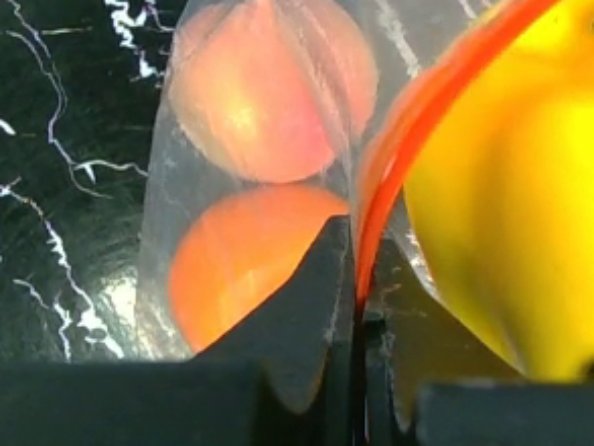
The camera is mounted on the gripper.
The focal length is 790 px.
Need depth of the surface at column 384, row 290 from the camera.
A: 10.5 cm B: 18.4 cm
A
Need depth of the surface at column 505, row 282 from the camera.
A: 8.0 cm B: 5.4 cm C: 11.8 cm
C
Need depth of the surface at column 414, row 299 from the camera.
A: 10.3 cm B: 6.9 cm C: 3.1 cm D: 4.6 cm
A
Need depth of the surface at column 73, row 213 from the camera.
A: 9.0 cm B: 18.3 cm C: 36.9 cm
C
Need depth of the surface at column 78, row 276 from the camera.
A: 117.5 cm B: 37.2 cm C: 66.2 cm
B
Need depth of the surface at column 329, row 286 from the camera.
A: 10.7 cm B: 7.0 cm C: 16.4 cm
A
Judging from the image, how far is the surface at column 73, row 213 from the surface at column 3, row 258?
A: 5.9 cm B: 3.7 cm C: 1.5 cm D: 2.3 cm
B
